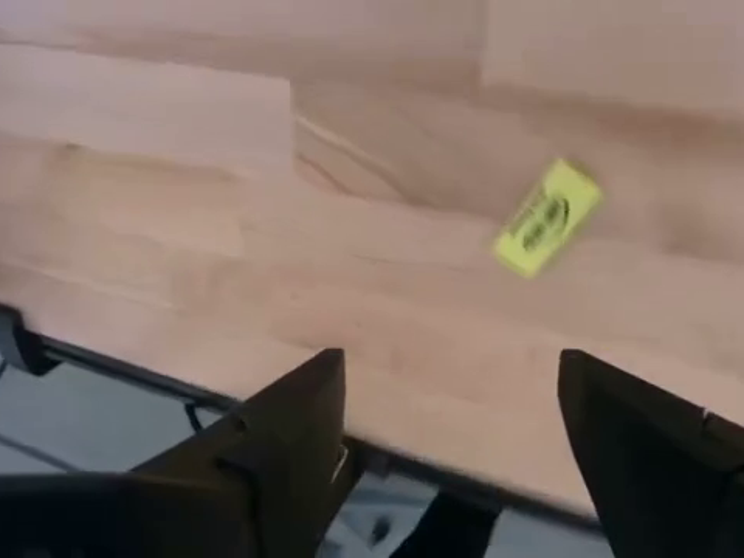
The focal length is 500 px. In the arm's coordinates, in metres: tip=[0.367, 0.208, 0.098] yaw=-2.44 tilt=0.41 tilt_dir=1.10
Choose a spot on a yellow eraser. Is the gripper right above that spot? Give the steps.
Yellow eraser: at (547, 217)
Where the gripper would land: (538, 207)
Offset right in the image ≈ 0.005 m
Offset up in the image ≈ -0.004 m
Image right, in the arm's axes = (cos(yaw), sin(yaw)) = (cos(-2.44), sin(-2.44)) = (-0.764, -0.645)
Image up, in the arm's axes = (-sin(yaw), cos(yaw)) = (0.645, -0.764)
Move = offset right · image right + offset up · image up = 0.005 · (-0.764, -0.645) + (-0.004) · (0.645, -0.764) = (-0.006, 0.000) m
New position = tip + move = (0.367, 0.208) + (-0.006, 0.000) = (0.361, 0.208) m
Length of the move = √((-0.006)² + 0.000²) = 0.006 m
Lined up (within 0.02 m)? 0.006 < 0.02, so yes
